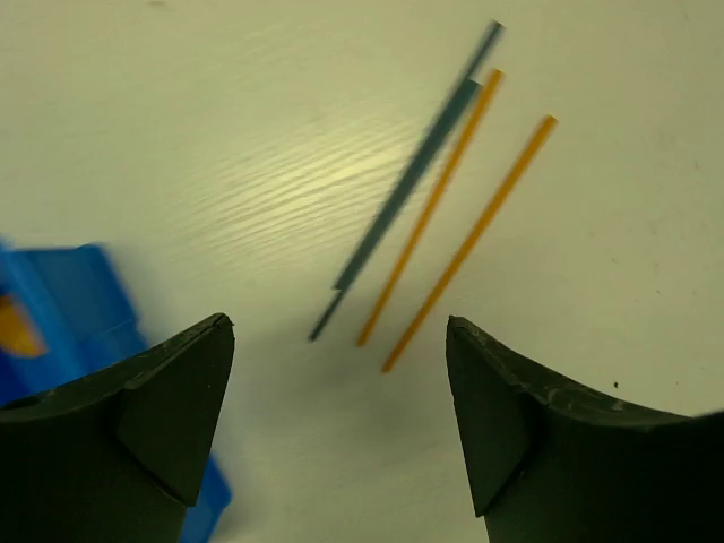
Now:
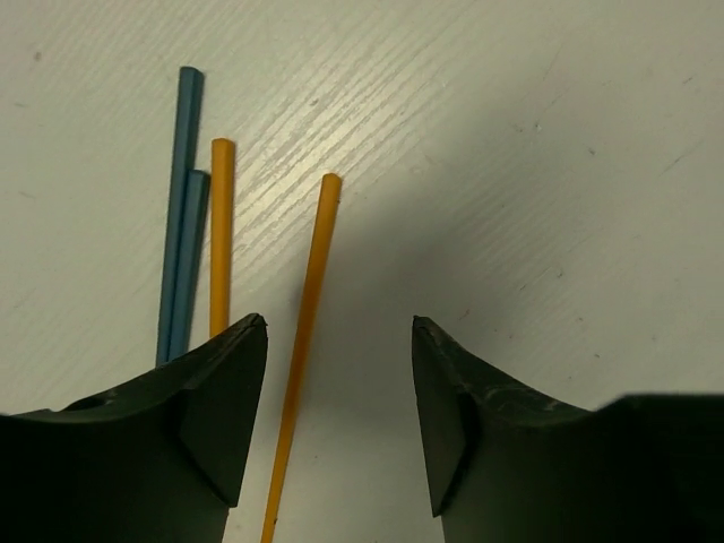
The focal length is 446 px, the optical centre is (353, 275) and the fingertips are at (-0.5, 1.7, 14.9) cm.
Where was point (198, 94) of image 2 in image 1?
[494, 38]
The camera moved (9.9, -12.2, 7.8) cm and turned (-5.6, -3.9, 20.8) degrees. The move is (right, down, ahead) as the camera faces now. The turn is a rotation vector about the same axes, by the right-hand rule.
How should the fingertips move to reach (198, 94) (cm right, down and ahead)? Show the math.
In image 1: (494, 38)
Lens distortion: small
Corrected for the turn = (494, 38) rotated by (5.6, 3.9, -20.8) degrees = (427, -70)
Shift in x = 427 - 198 = 229 px
Pixels from centre = 427 - 353 = 74 px
Depth = (focal length * move right - pixels from centre * move ahead) / shift = (446 * 9.9 - 74 * 7.8) / 229 = (4415.4 - 577.2) / 229 = 3838.2 / 229 = 16.8 cm
Right of the camera = (x - centre x) * depth / focal length = (198 - 353) * 16.8 / 446 = -5.8 cm
Down from the camera = (y - centre y) * depth / focal length = (94 - 275) * 16.8 / 446 = -6.8 cm
From the fingertips = (right, down, depth) - fingertips = (-5.8, -6.8, 16.8) - (-0.5, 1.7, 14.9) = (-5.3, -8.5, 1.9) cm
Between the fingers? no
